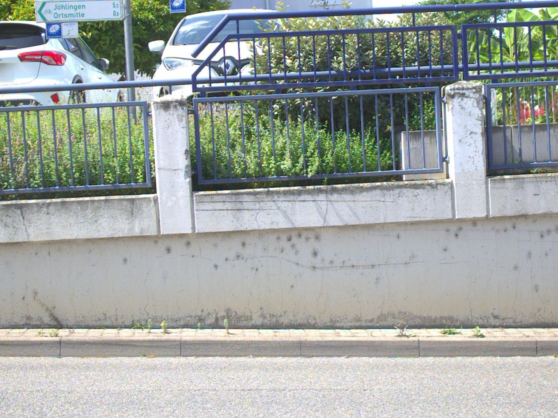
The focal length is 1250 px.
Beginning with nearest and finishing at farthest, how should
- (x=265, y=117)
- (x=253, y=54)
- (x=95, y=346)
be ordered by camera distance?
1. (x=95, y=346)
2. (x=265, y=117)
3. (x=253, y=54)

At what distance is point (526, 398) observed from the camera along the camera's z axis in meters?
8.74

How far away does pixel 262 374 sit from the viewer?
9.68 meters

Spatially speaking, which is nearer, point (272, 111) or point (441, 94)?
point (441, 94)

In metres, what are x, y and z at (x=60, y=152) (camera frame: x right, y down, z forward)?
(-1.97, -0.51, 11.29)

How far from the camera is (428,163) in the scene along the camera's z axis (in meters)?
11.1

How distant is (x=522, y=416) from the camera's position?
8.15 m

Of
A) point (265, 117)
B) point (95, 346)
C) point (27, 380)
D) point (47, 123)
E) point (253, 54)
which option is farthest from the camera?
point (253, 54)

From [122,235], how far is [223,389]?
7.27 feet

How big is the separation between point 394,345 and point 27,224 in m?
3.30

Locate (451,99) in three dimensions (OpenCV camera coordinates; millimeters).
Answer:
(1517, -961, 11029)

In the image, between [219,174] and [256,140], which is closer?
[219,174]

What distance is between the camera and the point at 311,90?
10.9m

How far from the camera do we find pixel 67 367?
1007cm

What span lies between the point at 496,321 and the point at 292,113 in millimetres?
2774

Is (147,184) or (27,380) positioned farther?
(147,184)

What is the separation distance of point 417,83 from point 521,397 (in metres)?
3.51

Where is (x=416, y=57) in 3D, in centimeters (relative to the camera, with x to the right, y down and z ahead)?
(125, -136, 1137)

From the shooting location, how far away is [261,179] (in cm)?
1096

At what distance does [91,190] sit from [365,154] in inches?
96.0

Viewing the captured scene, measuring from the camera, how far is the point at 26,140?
1167cm

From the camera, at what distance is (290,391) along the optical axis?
29.4ft

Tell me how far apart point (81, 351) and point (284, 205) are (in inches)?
83.2
